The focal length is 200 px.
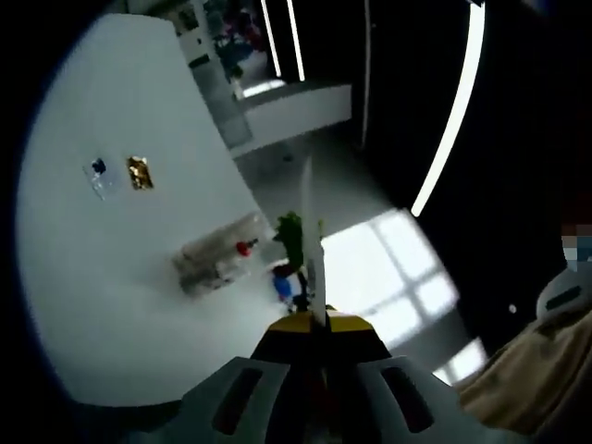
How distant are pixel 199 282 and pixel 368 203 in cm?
287.4

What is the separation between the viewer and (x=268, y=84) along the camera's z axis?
461.0 centimetres

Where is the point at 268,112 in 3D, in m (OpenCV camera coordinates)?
(-0.644, -1.583, 2.316)

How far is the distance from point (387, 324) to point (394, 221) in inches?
58.36

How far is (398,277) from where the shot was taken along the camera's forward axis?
243.1 cm

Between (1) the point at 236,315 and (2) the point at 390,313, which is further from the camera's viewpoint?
(2) the point at 390,313

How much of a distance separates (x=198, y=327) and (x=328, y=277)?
7.611 feet

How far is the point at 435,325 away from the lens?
2074 mm

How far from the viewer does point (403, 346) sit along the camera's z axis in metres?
2.014

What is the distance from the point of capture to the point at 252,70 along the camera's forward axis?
13.235ft

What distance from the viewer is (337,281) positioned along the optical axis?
2.470 metres

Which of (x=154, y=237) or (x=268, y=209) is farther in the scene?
(x=268, y=209)

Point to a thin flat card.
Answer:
[308, 241]

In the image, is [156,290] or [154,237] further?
[154,237]

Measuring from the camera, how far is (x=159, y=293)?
208mm

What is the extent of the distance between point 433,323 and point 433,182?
1847mm

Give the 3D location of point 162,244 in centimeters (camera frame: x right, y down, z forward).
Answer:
(-26.1, 2.9, 25.9)

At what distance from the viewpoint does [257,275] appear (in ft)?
2.585
